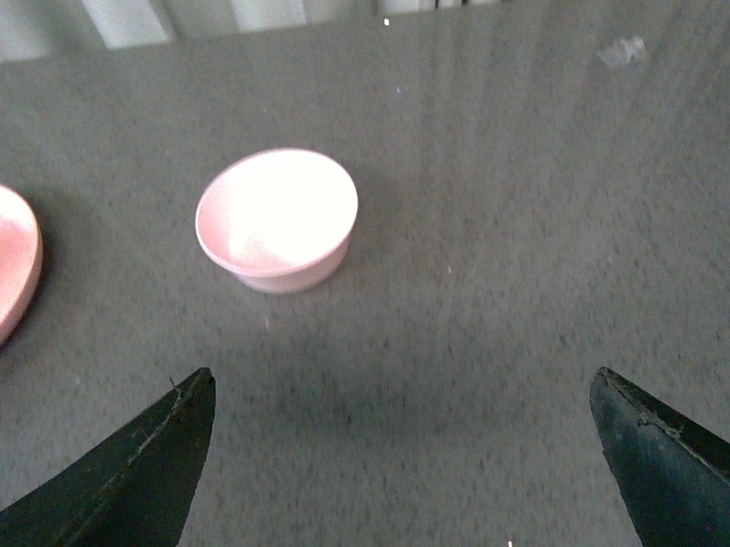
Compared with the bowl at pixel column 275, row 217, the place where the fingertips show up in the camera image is lower.
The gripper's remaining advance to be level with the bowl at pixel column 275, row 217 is 28.8 centimeters.
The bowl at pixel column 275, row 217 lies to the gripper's left.
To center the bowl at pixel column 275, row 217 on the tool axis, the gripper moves 8.6 centimeters left and 8.0 centimeters down.
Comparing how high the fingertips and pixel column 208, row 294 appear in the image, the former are lower.
